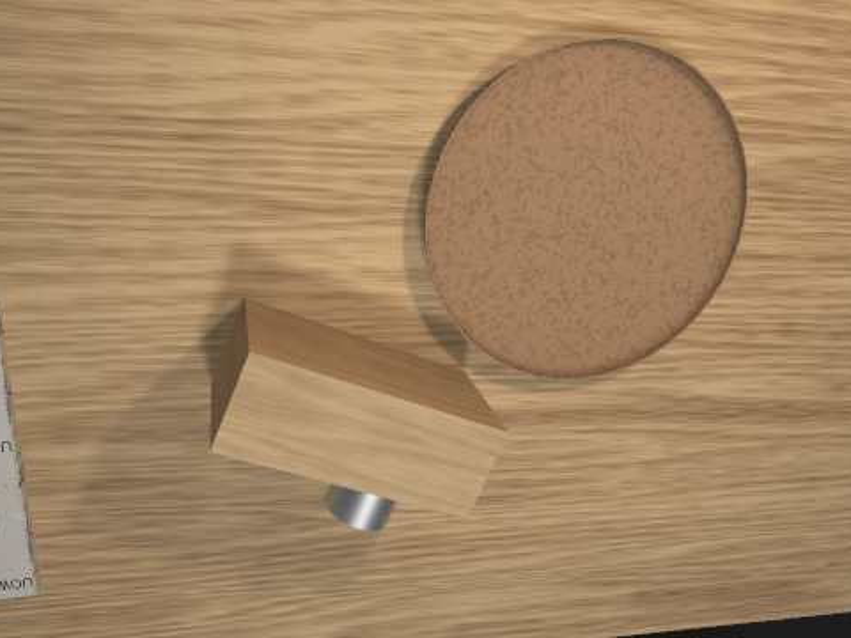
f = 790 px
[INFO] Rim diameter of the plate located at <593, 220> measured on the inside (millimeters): 222
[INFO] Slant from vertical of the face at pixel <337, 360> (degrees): 0
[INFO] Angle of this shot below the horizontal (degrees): 66
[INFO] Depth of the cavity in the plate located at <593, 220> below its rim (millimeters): 16
